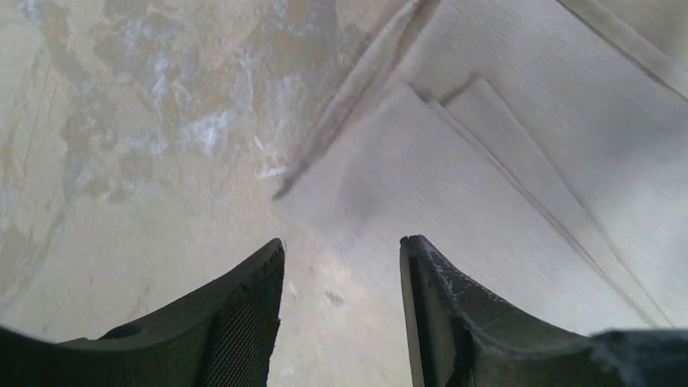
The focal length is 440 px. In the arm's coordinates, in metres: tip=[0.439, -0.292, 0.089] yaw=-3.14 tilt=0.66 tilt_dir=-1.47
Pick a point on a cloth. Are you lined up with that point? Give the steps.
Cloth: at (590, 182)
Where the gripper would land if lowered vertically: (366, 196)
Error right in the image: about 0.108 m
Error up in the image: about 0.009 m
Image right, in the arm's axes = (cos(yaw), sin(yaw)) = (cos(-3.14), sin(-3.14)) = (-1.000, -0.002)
Image up, in the arm's axes = (-sin(yaw), cos(yaw)) = (0.002, -1.000)
Move = error right * image right + error up * image up = 0.108 * (-1.000, -0.002) + 0.009 * (0.002, -1.000) = (-0.108, -0.009) m
Goal = tip + move = (0.439, -0.292) + (-0.108, -0.009) = (0.331, -0.301) m
Distance to move = sqrt((-0.108)^2 + (-0.009)^2) = 0.108 m
Lined up (within 0.02 m)? 0.108 >= 0.02, so no
